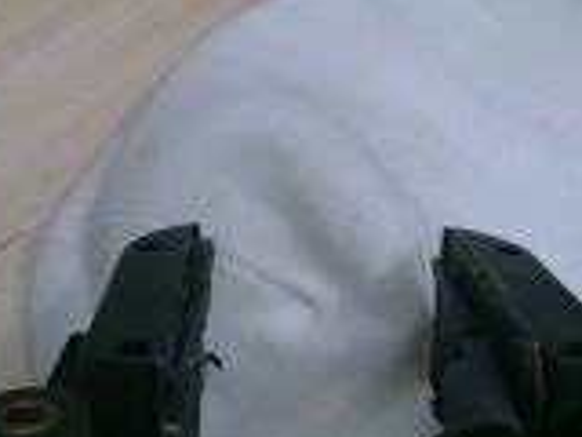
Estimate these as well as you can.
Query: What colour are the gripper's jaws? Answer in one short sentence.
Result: The gripper's jaws are black.
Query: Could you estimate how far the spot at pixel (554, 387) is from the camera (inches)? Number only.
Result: 2.8
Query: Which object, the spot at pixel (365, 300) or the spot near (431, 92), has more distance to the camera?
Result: spot near (431, 92)
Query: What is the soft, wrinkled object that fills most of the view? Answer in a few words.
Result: A piece of cloth
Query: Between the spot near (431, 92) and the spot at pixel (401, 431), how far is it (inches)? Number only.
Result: 2.5
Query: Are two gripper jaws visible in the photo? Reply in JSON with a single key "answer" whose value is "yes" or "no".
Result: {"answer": "yes"}
